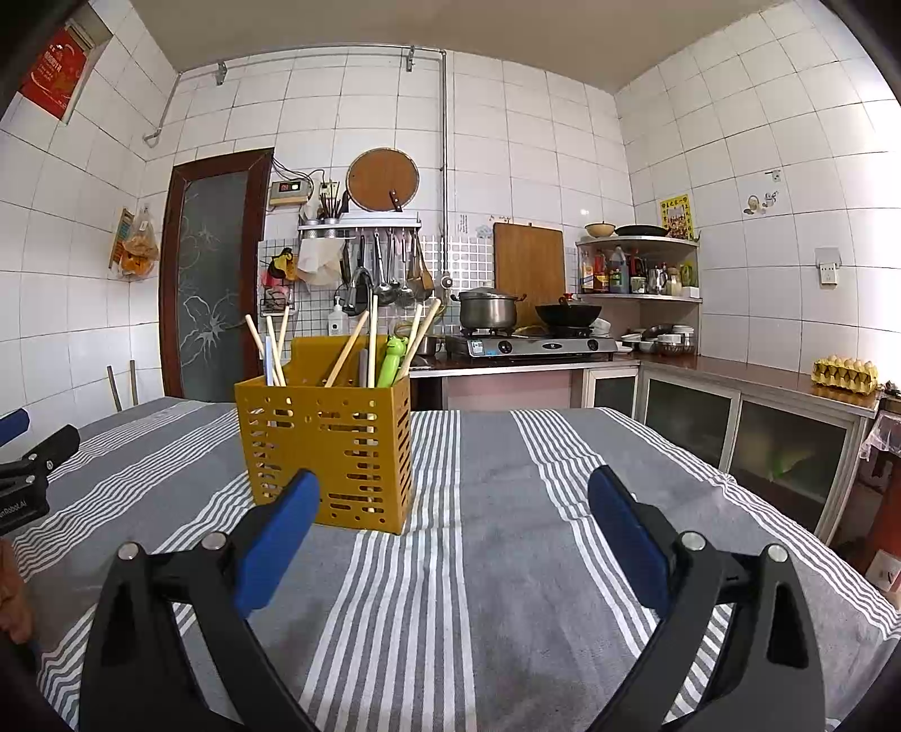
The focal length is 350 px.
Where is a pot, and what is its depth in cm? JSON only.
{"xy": [487, 308], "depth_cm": 137.5}
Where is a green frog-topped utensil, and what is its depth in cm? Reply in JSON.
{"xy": [392, 361], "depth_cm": 31.7}
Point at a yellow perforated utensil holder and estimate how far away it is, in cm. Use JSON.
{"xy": [333, 451], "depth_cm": 26.6}
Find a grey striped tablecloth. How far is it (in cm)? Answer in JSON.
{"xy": [506, 508], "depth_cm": 30.3}
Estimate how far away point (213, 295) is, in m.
1.436
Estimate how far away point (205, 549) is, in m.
0.058
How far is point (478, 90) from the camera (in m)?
1.582
